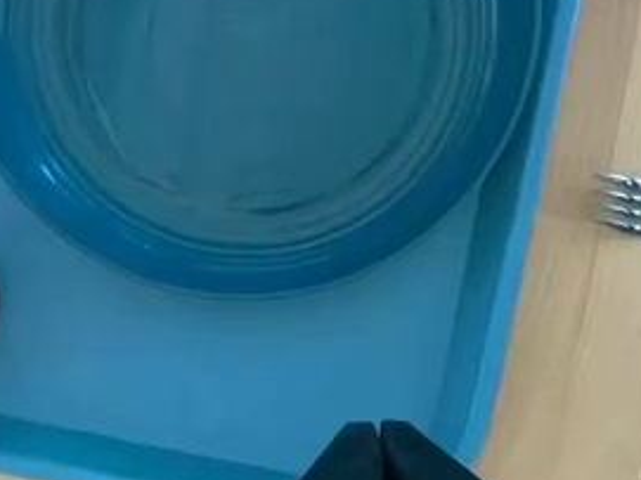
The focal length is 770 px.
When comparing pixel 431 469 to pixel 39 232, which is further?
pixel 39 232

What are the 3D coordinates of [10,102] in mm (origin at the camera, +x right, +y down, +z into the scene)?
(-135, -59, 338)

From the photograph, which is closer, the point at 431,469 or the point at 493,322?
the point at 431,469

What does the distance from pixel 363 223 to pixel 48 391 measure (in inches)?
6.48

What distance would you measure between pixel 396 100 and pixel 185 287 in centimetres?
12.8

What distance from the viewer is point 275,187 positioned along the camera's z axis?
1.161 ft

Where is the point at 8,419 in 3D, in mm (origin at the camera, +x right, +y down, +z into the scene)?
(-145, 83, 345)

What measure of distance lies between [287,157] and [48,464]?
0.571 feet

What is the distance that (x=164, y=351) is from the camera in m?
0.351

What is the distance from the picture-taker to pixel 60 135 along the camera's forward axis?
0.342m

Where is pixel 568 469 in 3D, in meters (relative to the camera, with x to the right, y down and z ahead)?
(0.118, 0.109, 0.357)

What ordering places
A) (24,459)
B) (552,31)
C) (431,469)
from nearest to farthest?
(431,469), (24,459), (552,31)

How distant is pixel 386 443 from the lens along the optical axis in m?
0.094

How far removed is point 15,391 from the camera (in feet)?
1.137

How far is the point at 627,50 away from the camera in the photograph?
374 millimetres

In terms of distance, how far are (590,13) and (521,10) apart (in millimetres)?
47

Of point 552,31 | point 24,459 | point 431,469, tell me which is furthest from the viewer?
point 552,31

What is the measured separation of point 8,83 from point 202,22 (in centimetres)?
9.0

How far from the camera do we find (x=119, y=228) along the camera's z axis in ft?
1.112

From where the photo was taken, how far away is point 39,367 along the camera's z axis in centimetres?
34.8

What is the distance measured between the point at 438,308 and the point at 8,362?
0.202 meters

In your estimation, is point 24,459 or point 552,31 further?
point 552,31

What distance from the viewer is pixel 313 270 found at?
34.0cm
